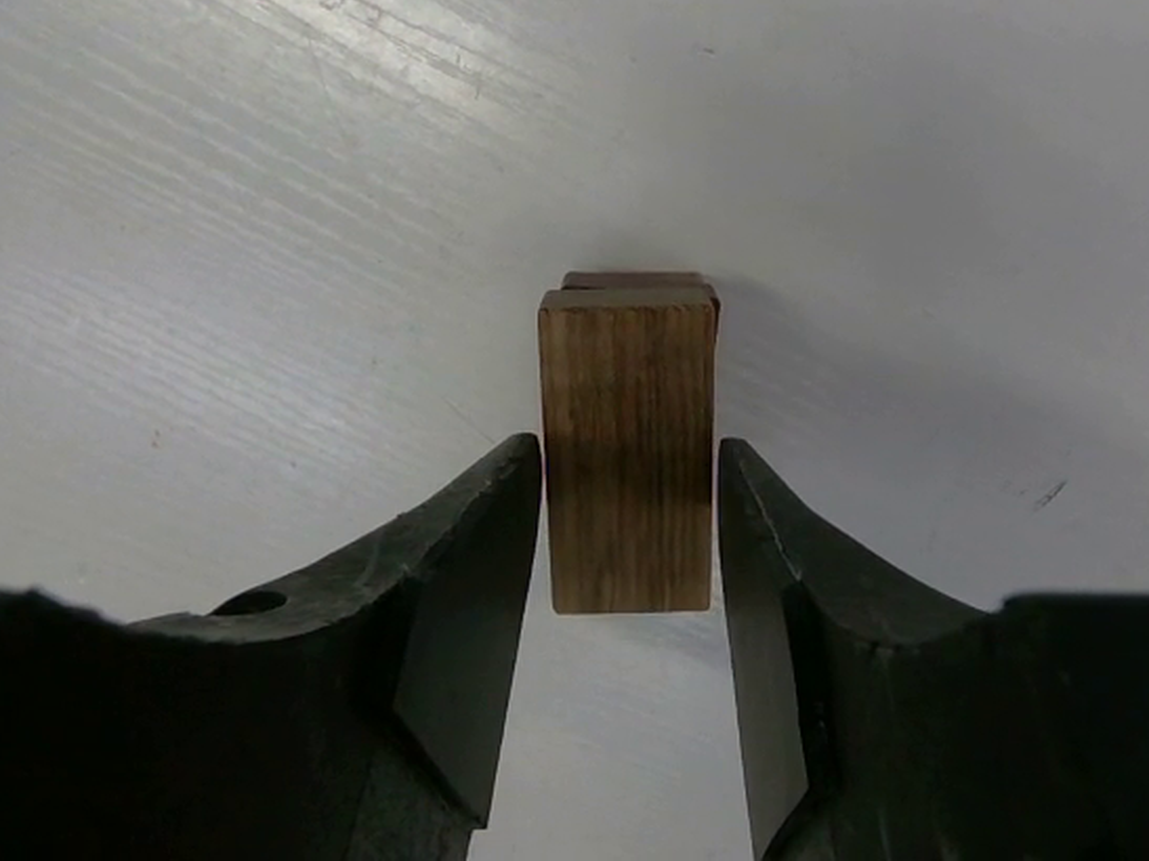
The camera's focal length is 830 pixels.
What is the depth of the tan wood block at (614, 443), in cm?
14.3
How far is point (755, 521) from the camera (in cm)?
10.3
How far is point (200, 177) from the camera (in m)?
0.17
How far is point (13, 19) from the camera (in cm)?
15.9
